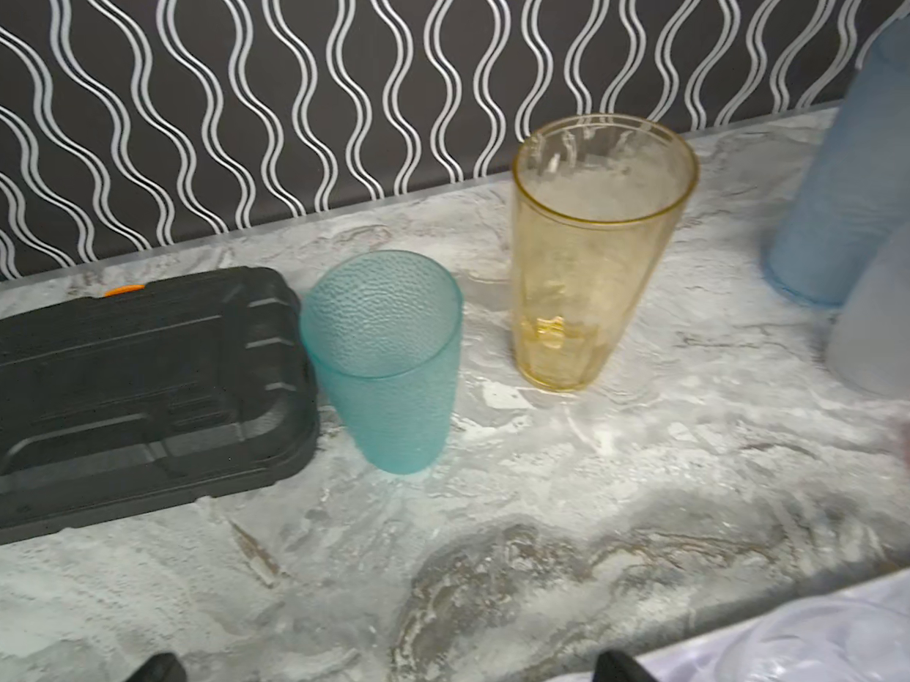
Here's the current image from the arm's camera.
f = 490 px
Side of the black case near (111,406) the gripper is on (as seen in the image): right
To place the teal tumbler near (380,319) at the black case near (111,406), the robot would have to move it horizontally to the left in the image.
